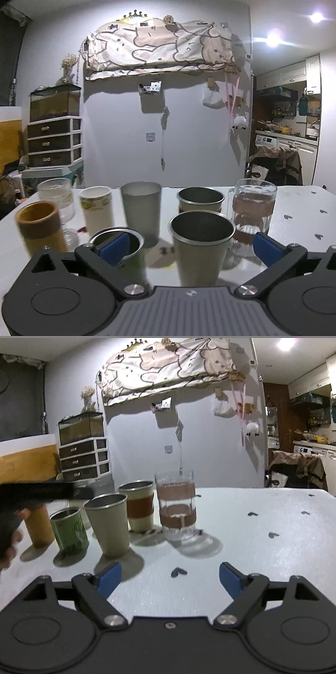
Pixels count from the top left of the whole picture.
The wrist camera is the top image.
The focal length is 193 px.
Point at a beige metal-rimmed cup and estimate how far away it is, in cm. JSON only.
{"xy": [200, 246], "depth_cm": 20.9}
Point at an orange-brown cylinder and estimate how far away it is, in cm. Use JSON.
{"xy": [40, 227], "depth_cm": 18.8}
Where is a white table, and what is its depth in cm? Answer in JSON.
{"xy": [320, 233], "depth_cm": 39.8}
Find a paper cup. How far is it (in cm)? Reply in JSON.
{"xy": [97, 209], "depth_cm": 31.7}
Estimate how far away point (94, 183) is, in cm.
122.8
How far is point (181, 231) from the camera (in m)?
0.27
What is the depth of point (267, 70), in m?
2.58
